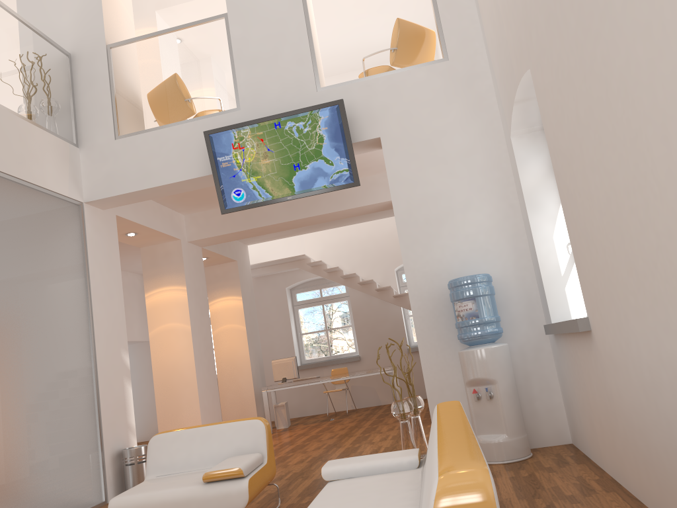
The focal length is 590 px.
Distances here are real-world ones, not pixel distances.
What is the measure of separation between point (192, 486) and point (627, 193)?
3.00m

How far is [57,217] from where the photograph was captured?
5.66 meters

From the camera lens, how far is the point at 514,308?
16.9ft

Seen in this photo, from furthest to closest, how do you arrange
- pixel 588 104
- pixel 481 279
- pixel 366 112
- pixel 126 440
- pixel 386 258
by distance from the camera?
pixel 386 258 → pixel 126 440 → pixel 366 112 → pixel 481 279 → pixel 588 104

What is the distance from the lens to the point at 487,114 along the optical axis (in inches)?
214

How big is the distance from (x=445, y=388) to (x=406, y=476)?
233cm

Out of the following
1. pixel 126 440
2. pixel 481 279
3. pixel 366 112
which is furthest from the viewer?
pixel 126 440

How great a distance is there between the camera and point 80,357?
18.4 ft

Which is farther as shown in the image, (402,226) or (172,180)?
(172,180)

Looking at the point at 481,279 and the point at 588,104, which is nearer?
the point at 588,104

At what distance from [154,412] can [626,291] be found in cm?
1104

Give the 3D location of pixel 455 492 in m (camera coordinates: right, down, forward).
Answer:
(0.29, 0.59, 1.46)

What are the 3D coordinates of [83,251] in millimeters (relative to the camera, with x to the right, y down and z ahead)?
(-2600, -30, 5982)

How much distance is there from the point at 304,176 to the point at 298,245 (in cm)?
676

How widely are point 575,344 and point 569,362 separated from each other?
0.40 meters

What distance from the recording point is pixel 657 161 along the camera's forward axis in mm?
2049

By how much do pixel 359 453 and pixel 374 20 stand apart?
14.5ft

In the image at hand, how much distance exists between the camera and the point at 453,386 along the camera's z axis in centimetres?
514

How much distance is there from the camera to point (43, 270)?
209 inches

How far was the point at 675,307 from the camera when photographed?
2.14 m

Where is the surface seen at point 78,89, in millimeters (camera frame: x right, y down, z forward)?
(-2807, -1773, 6327)

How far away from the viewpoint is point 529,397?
16.4 feet

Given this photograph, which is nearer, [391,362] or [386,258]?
[391,362]
